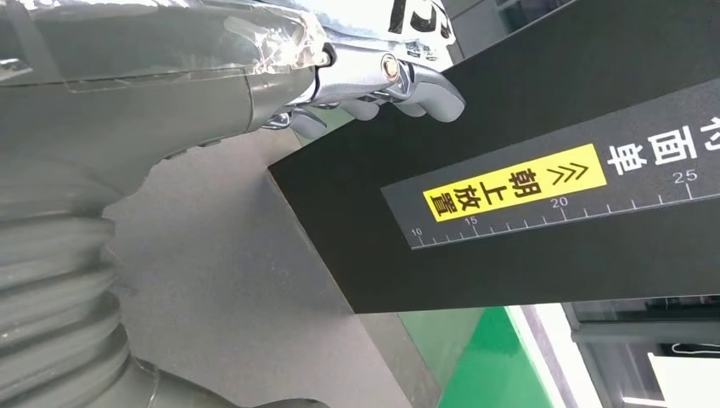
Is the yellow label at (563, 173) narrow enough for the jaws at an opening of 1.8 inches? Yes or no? yes
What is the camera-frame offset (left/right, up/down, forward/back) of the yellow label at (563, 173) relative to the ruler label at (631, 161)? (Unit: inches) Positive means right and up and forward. -0.7, -0.1, +0.6
